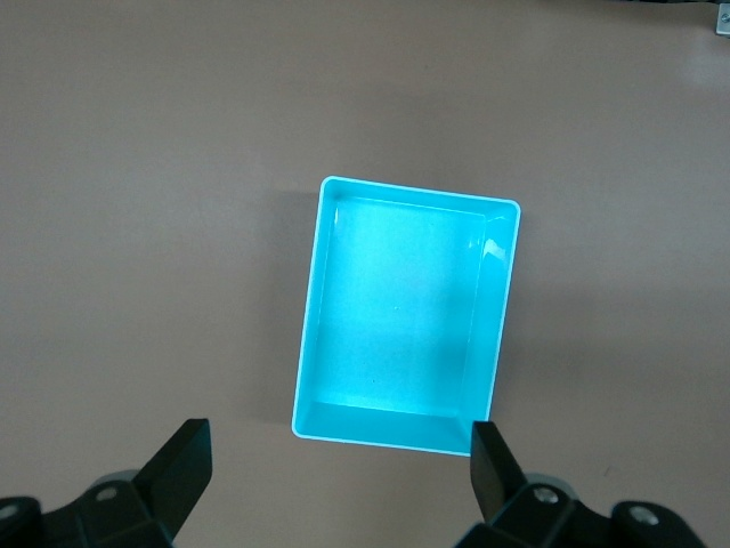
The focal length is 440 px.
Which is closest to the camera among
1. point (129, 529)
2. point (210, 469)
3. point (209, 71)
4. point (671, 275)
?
point (129, 529)

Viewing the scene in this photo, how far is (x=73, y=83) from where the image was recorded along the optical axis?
1.971ft

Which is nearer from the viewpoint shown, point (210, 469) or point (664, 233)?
point (210, 469)

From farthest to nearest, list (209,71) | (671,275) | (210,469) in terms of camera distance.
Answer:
(671,275), (209,71), (210,469)

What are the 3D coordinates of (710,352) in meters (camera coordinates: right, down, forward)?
(0.513, 0.110, 0.658)

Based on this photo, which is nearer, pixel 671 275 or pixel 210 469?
pixel 210 469

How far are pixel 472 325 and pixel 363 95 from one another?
0.36 meters

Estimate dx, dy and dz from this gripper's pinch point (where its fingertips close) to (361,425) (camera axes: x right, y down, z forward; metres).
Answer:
(0.000, 0.135, 0.430)

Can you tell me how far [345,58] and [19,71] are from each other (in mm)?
442

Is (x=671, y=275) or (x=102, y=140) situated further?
(x=671, y=275)

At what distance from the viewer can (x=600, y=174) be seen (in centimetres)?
63.3

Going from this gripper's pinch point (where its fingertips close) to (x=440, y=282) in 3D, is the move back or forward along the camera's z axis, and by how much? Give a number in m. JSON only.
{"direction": "forward", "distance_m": 0.473}

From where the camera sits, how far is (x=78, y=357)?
0.63m

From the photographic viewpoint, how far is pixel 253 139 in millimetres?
614

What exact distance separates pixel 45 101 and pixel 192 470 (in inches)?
26.66

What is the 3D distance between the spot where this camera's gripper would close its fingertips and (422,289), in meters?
0.48

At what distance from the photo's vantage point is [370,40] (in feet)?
2.00

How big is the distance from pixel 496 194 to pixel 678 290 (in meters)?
0.31

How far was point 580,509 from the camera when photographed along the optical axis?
4.23 inches

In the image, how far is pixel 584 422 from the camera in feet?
2.17

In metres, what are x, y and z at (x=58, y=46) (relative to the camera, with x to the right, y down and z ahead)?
(-0.421, -0.316, 0.596)

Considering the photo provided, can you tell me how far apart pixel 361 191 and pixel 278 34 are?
24.9 centimetres

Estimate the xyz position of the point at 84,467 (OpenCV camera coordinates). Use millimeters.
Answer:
(-416, 276, 642)

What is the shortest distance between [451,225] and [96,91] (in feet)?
1.72

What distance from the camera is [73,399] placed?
63.3 centimetres

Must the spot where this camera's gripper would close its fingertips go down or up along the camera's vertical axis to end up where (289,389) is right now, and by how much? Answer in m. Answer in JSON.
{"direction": "down", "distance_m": 0.099}

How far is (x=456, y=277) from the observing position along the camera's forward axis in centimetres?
63.8
